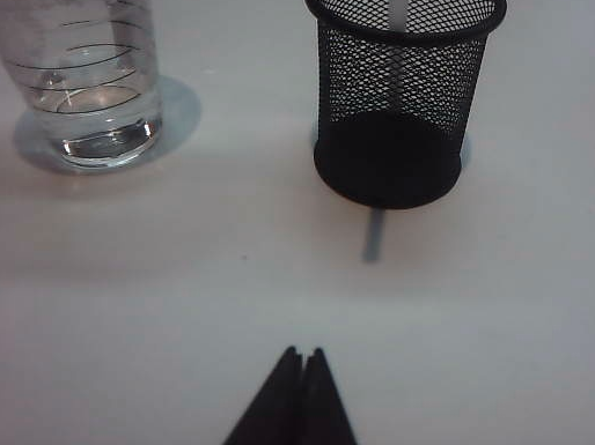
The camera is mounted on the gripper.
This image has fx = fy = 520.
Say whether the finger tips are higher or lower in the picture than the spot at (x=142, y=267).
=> The finger tips are lower in the picture.
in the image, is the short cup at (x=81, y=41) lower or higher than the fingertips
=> The short cup at (x=81, y=41) is higher in the image.
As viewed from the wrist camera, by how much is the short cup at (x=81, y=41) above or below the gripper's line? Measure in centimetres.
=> That's 0.8 cm up, gripper frame.
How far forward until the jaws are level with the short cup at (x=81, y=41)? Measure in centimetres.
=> 15.9 cm forward.
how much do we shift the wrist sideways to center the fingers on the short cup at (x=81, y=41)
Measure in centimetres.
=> 11.3 cm left or so.
